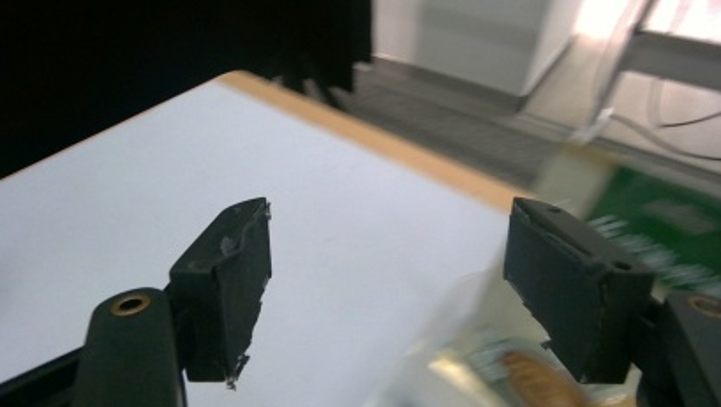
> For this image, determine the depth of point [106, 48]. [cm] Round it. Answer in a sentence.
That's 103 cm.
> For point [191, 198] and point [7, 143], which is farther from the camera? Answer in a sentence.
Point [7, 143] sits farther back.
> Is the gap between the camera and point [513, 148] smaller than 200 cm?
yes
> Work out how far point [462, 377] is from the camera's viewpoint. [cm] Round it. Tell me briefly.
Approximately 27 cm.
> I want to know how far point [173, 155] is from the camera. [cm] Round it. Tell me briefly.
Close to 46 cm.
